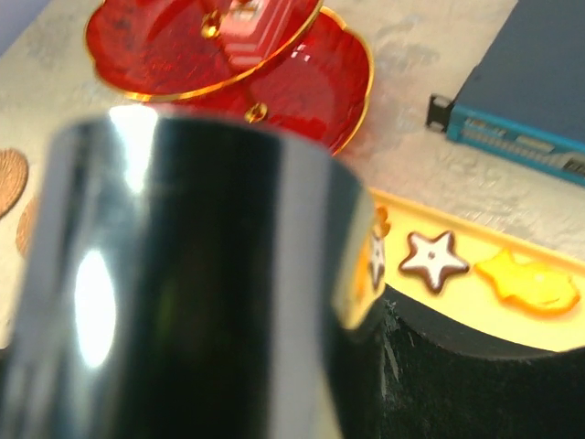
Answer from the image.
What is the distance between the camera and pixel (562, 327)? Round it. It's about 28 cm away.
Which is further into the scene, pixel (474, 25) or pixel (566, 261)? That would be pixel (474, 25).
what depth is pixel (386, 136) at
Round it. It's about 37 cm away.
Range to pixel (126, 70)? Round it. About 29 cm from the camera.
Say which is more distant from the camera: pixel (384, 117) or pixel (563, 182). It's pixel (384, 117).
